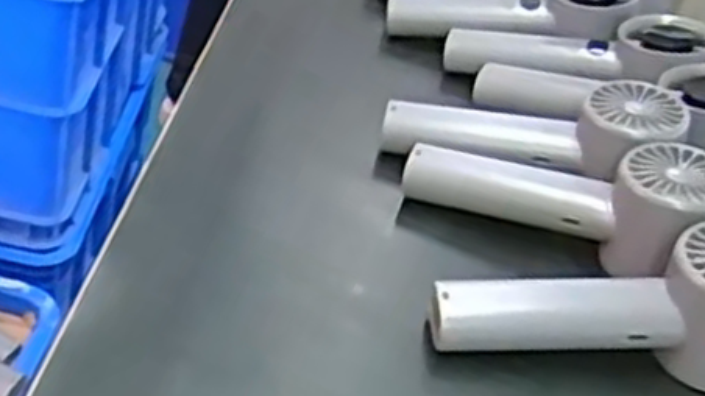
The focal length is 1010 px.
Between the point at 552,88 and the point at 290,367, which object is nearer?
the point at 290,367

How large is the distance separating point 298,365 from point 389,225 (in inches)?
4.45

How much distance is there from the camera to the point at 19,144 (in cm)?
94.2

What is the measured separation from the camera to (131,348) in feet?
1.390

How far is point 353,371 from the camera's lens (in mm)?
443

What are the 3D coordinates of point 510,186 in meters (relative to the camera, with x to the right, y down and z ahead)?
(0.080, -0.006, 0.517)

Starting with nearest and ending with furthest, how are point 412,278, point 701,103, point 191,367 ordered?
1. point 191,367
2. point 412,278
3. point 701,103

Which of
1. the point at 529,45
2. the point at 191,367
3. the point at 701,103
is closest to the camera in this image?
the point at 191,367

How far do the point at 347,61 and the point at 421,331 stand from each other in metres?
0.245

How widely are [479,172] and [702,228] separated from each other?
0.115 m

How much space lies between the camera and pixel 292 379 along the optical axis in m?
0.433

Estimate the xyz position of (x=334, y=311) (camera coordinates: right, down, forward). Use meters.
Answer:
(-0.008, 0.052, 0.470)

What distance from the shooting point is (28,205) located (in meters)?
0.988

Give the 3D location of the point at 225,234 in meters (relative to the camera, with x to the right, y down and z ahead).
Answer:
(-0.062, 0.018, 0.494)

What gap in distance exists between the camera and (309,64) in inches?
25.44

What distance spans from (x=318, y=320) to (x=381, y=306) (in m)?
0.031

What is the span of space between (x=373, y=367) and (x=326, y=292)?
49 mm

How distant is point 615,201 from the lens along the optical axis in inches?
19.49

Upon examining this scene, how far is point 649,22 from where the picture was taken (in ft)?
2.048

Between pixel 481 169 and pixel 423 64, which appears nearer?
pixel 481 169

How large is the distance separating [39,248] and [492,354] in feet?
2.202

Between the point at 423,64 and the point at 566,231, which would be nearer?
the point at 566,231

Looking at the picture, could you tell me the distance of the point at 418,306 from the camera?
0.470 m
